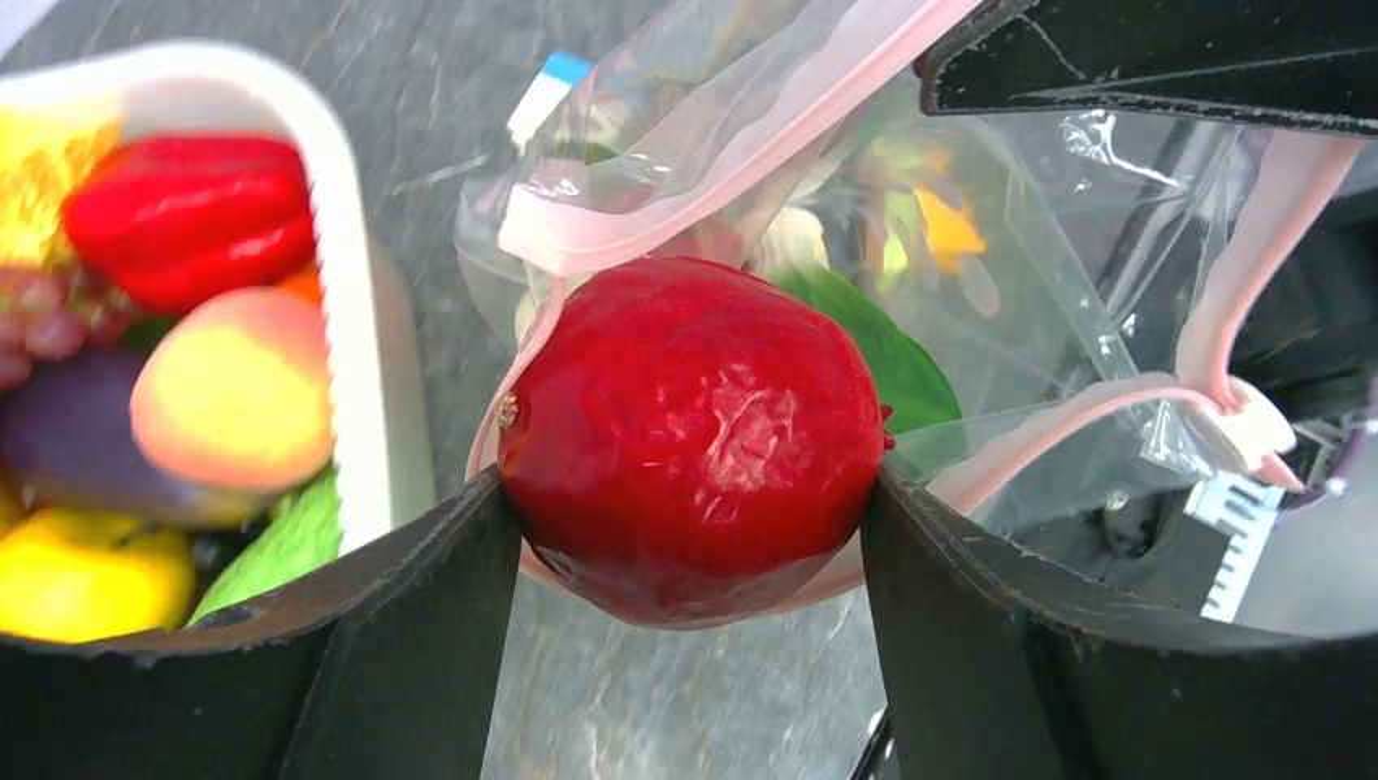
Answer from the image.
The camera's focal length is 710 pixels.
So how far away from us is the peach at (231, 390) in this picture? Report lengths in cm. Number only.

24.9

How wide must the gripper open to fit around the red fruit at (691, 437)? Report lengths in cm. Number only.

6.3

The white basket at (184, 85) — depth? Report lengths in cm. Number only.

30.3

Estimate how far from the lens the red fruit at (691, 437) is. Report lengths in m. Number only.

0.110

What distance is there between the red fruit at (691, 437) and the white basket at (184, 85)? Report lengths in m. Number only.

0.327

